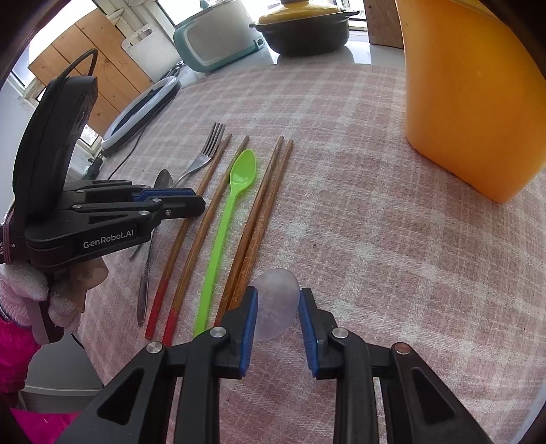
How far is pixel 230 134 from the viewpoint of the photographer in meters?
0.209

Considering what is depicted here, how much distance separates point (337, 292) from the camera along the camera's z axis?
0.399 feet

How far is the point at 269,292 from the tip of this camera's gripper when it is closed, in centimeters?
0.5

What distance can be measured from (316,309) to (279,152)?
5.44 inches

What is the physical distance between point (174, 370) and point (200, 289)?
92 millimetres

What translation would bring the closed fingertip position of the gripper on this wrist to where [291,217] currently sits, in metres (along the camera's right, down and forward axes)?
(0.011, -0.051, 0.021)

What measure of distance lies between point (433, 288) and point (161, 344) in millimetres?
147

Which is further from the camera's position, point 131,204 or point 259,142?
point 259,142

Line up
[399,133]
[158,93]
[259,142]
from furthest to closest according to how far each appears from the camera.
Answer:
1. [158,93]
2. [259,142]
3. [399,133]

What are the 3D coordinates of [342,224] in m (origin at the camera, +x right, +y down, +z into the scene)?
(0.045, -0.009, 0.136)

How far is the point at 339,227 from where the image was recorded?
136 millimetres

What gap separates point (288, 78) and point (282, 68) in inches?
1.75

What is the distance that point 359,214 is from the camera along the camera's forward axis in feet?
0.439

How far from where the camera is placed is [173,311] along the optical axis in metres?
0.152

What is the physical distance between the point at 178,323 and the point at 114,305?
114 millimetres

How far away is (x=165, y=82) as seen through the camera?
378 mm

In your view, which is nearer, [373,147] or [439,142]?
[439,142]

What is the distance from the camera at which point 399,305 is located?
0.106 m

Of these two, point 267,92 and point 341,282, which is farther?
point 267,92

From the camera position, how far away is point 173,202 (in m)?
0.151

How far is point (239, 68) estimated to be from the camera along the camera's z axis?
29.8cm

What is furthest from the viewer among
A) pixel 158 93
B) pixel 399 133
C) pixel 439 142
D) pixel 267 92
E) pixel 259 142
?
pixel 158 93

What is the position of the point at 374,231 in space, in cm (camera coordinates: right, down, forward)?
(6.5, -0.4, 12.7)

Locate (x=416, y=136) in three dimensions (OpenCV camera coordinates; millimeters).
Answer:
(110, -79, 122)

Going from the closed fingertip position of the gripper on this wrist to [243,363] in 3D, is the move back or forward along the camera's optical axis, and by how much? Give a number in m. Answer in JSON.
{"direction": "back", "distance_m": 0.063}

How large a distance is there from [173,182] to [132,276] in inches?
4.50

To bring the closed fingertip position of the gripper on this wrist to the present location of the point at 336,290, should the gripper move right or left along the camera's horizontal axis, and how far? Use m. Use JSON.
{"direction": "right", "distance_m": 0.037}
